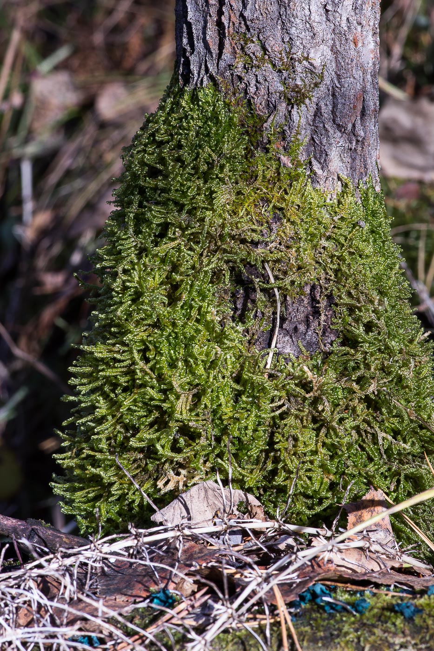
Camera-to-small stick at [277, 318] range, in centimeters? Tell me briefly.
Around 34.0 cm.
Estimate the camera's range to pixel [325, 335]. (in centimeters) Tell me briefly.
Around 34.9 cm.
How far is pixel [321, 95] from me, looking through this camera, in centimeters? Tell me briefly.
33.9 cm or so.
Work out how far pixel [391, 252] is from the camera's viewpoint. (in centimeters) Tell me briefly.
Somewhere near 35.8 cm.
What is the distance between the camera and pixel [263, 187], in centimeters? Answer in a sentence.
I'd estimate 33.9 cm.
Please estimate how far pixel [325, 335] lies from the small stick at [277, 318]. (in centimeters) Tell me briefly.
2.7 cm or so.
